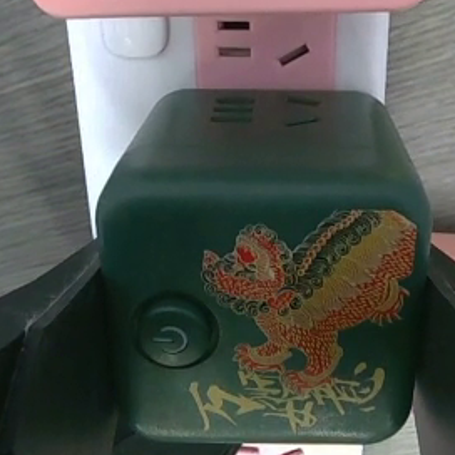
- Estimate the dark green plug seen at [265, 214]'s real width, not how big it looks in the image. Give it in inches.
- 2.1 in
